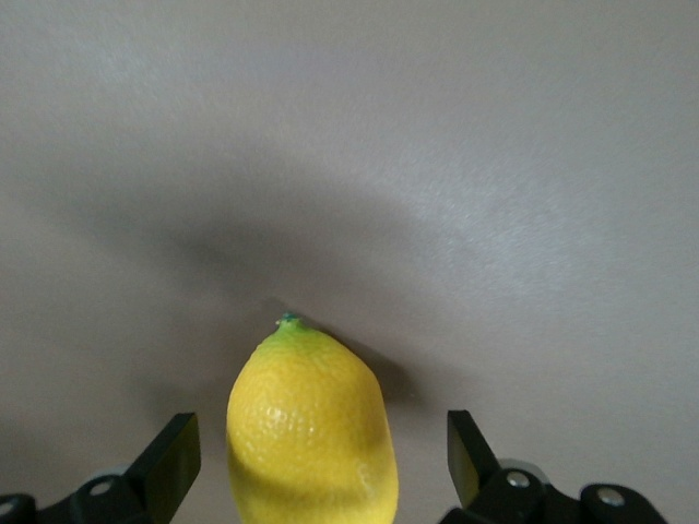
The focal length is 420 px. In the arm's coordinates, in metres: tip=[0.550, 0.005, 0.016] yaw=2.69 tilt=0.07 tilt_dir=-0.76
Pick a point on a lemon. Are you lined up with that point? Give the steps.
Lemon: pixel (311, 430)
Going straight down, the gripper lands at: (324, 417)
Gap right in the image ≈ 0.000 m
Gap up in the image ≈ 0.011 m (as if seen from straight overhead; perspective puts the point's pixel below the landing spot)
Image right, in the arm's axes = (cos(yaw), sin(yaw)) = (cos(2.69), sin(2.69)) = (-0.900, 0.436)
Image up, in the arm's axes = (-sin(yaw), cos(yaw)) = (-0.436, -0.900)
Move = gap right × image right + gap up × image up = 0.000 × (-0.900, 0.436) + 0.011 × (-0.436, -0.900) = (-0.005, -0.010) m
New position = tip + move = (0.550, 0.005) + (-0.005, -0.010) = (0.545, -0.005) m
Length of the move = √((-0.005)² + (-0.010)²) = 0.011 m
Lined up (within 0.02 m)? 0.011 < 0.02, so yes
